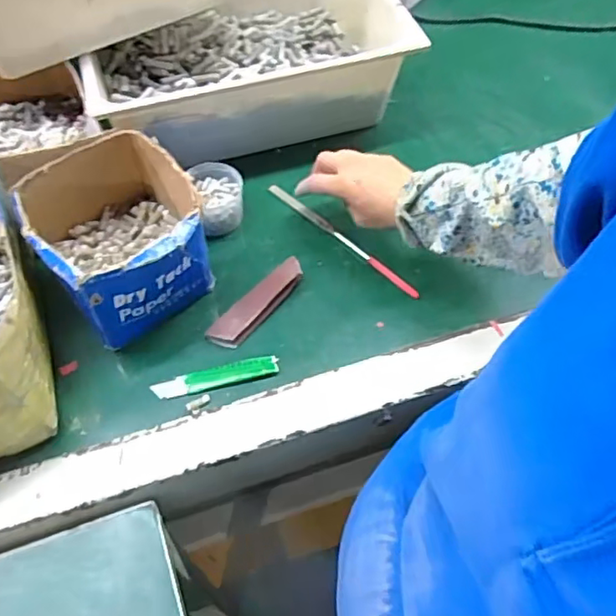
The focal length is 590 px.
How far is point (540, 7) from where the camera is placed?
0.857 meters

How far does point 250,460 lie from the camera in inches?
20.19

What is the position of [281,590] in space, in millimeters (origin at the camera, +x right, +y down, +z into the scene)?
(-51, 526, 1107)

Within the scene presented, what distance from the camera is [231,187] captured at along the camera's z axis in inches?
24.98

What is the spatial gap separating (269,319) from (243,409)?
96 mm

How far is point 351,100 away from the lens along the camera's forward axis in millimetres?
673

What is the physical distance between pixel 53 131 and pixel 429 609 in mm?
564

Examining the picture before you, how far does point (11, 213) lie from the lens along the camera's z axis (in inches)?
19.81

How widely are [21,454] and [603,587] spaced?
1.504 feet

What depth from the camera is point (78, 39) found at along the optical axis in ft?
1.972

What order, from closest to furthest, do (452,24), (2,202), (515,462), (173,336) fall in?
(515,462)
(2,202)
(173,336)
(452,24)

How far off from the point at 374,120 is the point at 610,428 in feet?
1.925

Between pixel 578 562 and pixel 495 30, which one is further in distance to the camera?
pixel 495 30

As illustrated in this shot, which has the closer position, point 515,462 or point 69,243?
point 515,462

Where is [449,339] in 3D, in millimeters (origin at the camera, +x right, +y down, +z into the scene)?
(129, 29, 562)

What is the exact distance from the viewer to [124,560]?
0.468 m

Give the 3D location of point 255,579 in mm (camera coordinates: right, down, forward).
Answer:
(-99, 505, 1100)

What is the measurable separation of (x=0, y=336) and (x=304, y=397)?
25.6cm

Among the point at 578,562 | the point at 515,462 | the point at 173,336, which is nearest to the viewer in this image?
the point at 578,562

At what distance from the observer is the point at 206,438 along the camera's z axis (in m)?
0.505

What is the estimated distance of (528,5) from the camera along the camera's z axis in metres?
0.859

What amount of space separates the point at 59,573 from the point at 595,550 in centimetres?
41.9

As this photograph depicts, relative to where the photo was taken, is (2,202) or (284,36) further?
(284,36)
